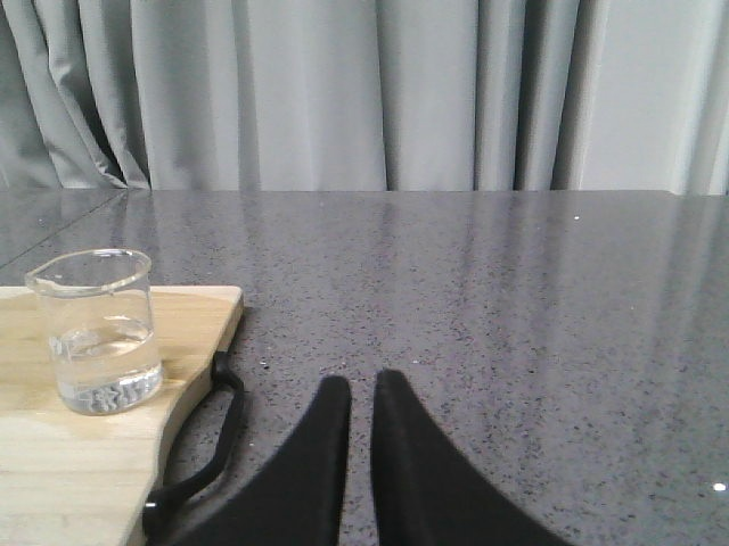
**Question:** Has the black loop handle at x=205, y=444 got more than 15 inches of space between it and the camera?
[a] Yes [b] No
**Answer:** [b] No

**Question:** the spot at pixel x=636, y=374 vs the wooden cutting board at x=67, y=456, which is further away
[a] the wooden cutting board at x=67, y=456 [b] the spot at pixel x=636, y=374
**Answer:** [b] the spot at pixel x=636, y=374

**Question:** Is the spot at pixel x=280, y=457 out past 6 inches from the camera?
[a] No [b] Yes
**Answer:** [a] No

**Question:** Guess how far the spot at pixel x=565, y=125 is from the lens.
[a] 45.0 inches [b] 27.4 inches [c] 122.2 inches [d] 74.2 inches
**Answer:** [b] 27.4 inches

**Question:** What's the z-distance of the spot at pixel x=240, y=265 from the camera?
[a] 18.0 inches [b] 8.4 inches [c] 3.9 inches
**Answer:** [a] 18.0 inches

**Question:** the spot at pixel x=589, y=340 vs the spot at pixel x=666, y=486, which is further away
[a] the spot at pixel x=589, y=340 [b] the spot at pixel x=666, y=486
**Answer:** [a] the spot at pixel x=589, y=340

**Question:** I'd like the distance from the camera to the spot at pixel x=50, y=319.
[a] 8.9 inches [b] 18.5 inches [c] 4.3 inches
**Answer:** [a] 8.9 inches

